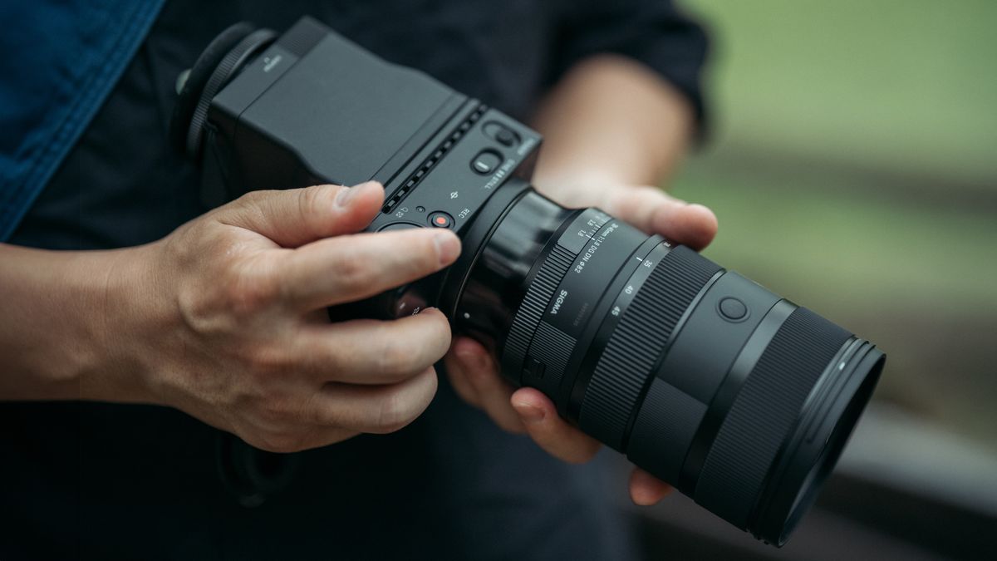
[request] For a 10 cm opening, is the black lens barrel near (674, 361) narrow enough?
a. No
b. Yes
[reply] b
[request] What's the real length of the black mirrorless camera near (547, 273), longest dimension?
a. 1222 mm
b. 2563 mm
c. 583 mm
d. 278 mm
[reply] d
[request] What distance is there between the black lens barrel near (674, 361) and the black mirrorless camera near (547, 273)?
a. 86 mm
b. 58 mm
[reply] b
